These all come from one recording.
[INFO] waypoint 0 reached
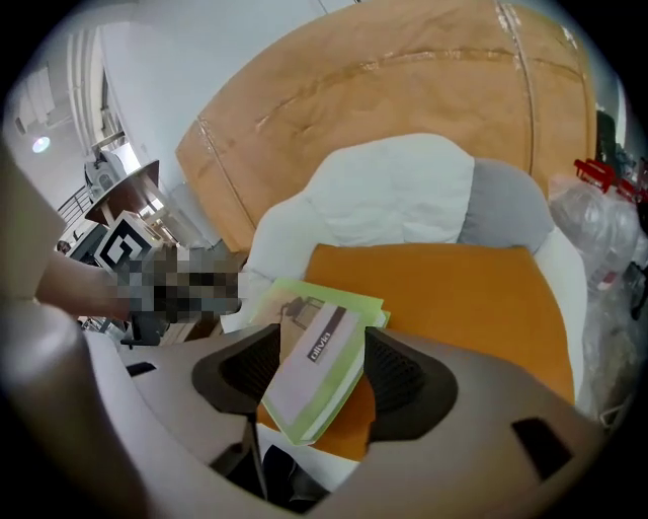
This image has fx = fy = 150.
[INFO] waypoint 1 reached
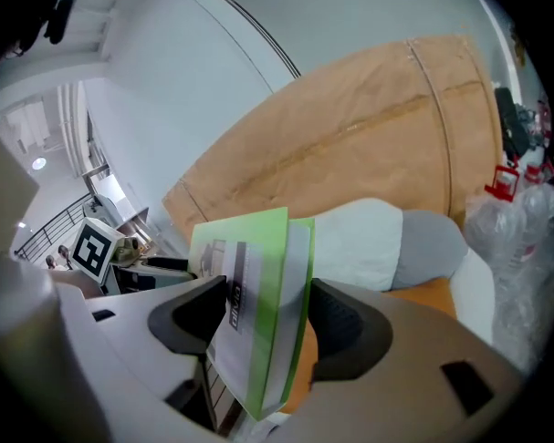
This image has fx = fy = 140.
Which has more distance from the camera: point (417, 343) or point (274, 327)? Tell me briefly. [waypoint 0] That's point (274, 327).
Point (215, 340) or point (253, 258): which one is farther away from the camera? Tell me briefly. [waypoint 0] That would be point (253, 258).
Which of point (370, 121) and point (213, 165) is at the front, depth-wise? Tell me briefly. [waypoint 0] Point (370, 121) is closer.
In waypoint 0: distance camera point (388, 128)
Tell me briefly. I'd say 35.1 cm.
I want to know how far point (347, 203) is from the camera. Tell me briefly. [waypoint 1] Somewhere near 47.4 cm.
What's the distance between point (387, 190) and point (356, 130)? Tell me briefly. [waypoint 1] Roughly 24.8 cm in a straight line.
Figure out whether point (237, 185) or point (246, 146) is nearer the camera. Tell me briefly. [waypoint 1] Point (246, 146).
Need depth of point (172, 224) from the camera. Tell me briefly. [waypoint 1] I'd say 99.4 cm.
